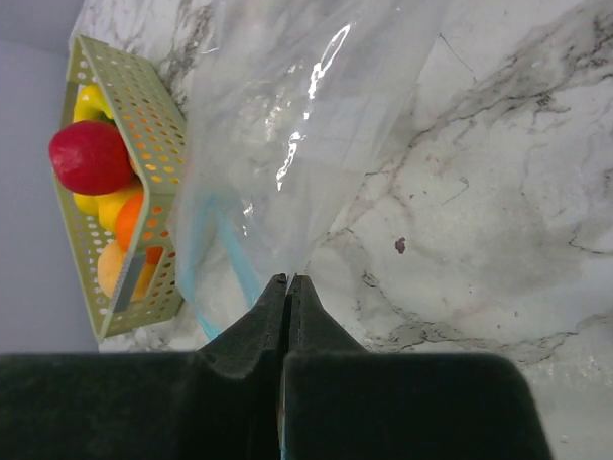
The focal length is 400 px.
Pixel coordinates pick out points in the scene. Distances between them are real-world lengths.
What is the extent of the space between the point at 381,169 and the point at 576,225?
110 mm

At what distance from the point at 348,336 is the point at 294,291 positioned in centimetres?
3.9

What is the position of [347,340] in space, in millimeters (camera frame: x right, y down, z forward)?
(9, 24, 85)

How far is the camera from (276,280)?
137 millimetres

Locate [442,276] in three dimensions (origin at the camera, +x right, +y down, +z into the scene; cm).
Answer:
(7.6, 2.6, 21.9)

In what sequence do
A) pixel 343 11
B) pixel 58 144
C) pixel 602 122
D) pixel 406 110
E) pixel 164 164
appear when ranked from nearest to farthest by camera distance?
pixel 602 122, pixel 406 110, pixel 343 11, pixel 164 164, pixel 58 144

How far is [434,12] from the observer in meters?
0.219

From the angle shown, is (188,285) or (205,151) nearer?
(205,151)

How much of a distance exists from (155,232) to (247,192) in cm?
8.4

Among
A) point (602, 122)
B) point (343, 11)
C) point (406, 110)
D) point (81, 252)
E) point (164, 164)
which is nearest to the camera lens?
point (602, 122)

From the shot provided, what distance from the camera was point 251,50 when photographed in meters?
0.343

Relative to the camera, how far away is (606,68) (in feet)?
0.535

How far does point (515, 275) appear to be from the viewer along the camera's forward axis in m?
0.191

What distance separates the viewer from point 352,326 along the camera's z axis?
268 mm

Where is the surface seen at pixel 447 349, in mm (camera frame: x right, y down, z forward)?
(79, 67, 218)

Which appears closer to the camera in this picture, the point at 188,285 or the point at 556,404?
the point at 556,404

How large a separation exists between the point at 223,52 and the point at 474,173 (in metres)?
0.276

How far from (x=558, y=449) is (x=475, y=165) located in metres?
0.141

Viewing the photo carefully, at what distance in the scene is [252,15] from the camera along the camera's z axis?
341 mm

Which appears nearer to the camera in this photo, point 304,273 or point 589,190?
point 589,190

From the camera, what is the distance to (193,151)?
0.395m

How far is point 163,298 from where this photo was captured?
416mm

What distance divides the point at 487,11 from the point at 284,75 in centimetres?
15.8
